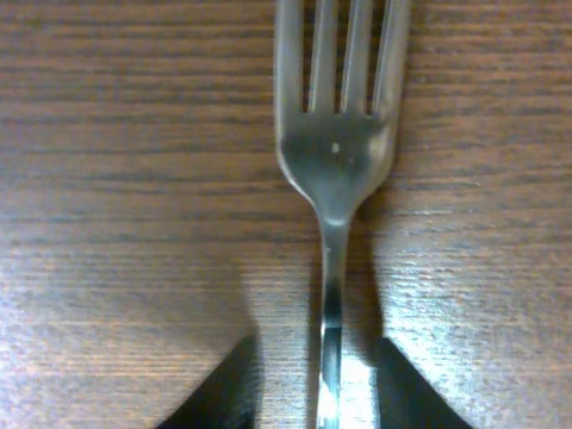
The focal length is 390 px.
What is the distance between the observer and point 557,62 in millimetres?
74

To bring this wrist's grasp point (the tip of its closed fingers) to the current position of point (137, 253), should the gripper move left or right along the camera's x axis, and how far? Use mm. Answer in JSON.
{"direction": "left", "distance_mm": 40}

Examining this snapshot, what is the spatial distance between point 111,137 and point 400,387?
0.075 metres

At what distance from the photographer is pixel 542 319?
9.2cm

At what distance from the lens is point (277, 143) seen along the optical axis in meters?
0.081

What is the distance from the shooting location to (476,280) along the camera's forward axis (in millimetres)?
90

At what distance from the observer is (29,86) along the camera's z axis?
0.080 m

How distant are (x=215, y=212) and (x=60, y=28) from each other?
0.046 metres

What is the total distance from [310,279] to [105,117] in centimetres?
5.6

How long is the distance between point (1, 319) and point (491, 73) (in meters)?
0.125

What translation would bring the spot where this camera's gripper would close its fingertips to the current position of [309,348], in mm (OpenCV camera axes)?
(0, -1, 2)

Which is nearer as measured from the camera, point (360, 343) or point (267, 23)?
point (267, 23)

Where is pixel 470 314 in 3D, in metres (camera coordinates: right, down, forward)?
(0.046, 0.025, 0.092)

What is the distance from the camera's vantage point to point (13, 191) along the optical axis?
0.087m

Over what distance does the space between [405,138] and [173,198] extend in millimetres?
52

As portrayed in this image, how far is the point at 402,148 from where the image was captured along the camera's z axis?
0.081m

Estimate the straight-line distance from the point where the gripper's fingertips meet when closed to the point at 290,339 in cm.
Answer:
0.7

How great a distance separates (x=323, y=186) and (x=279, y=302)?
0.031 m

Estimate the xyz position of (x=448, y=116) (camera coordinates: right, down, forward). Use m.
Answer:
(0.034, -0.021, 0.078)

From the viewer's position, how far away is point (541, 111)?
0.077 metres

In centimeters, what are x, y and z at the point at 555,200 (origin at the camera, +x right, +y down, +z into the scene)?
(6.1, -0.3, 8.3)

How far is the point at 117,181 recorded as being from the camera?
0.281 feet
